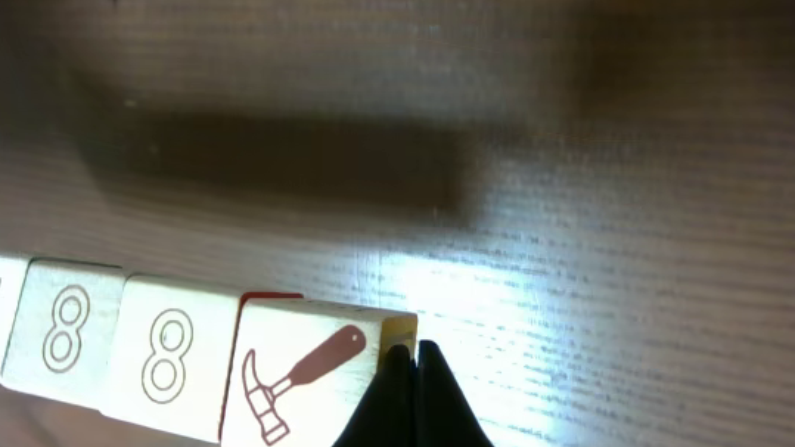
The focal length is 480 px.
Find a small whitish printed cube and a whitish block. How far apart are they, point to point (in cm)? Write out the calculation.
Small whitish printed cube: pixel (174, 337), depth: about 10.8 cm
Whitish block: pixel (73, 291), depth: about 12.0 cm
Offset in the image plane: about 3.3 cm
Depth offset = 12.0 - 10.8 = 1.2 cm
Total distance = sqrt(offset in the image plane^2 + depth offset^2) = sqrt(3.3^2 + 1.2^2) = 3.5 cm
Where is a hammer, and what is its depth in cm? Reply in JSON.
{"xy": [344, 342], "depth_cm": 9.7}
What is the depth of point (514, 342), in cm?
15.0
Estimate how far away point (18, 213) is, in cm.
20.5
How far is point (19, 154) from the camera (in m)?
0.19
